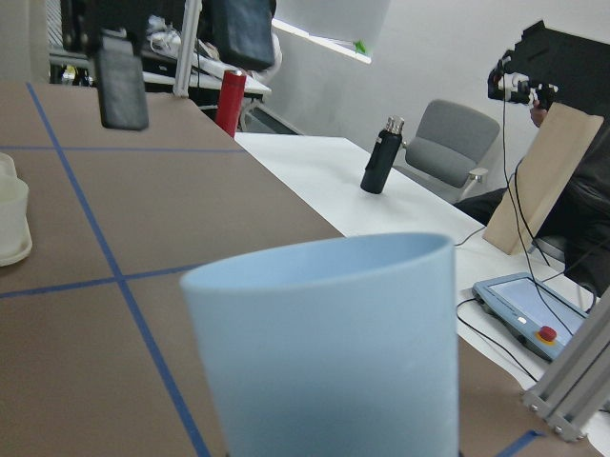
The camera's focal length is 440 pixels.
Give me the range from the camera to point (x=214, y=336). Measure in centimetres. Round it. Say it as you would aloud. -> Twelve centimetres
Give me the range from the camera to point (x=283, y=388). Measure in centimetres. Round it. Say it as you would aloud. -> Eleven centimetres
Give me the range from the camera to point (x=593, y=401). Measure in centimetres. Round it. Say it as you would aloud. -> Forty-eight centimetres
